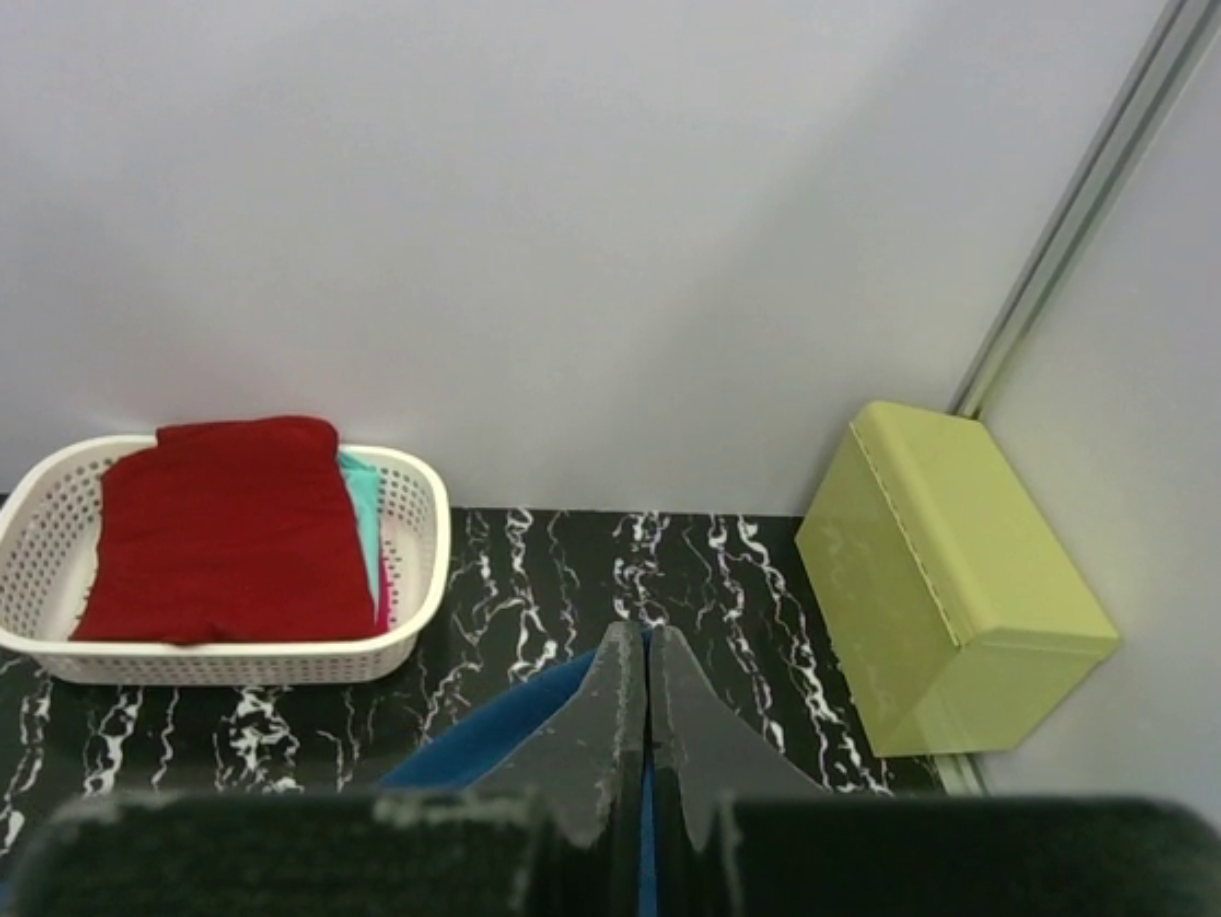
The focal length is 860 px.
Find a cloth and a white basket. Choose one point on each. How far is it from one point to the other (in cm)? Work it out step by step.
Cloth: pixel (226, 546), depth ≈ 75.4 cm
White basket: pixel (38, 563), depth ≈ 71.4 cm
Gap in the image plane ≈ 14.1 cm
Depth gap = 75.4 - 71.4 = 4.0 cm
Straight-line distance = √(gap in the image plane² + depth gap²) = √(14.1² + 4.0²) = 14.7 cm
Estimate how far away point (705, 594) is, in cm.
89.4
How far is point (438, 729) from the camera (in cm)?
73.2
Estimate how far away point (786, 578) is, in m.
0.93
